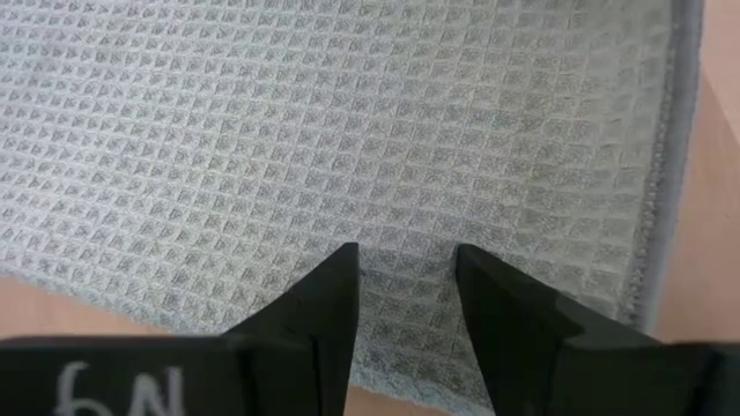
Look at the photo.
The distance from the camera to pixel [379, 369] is 0.103 m.
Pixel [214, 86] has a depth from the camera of 0.130 m.
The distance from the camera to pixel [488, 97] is 0.111 m.
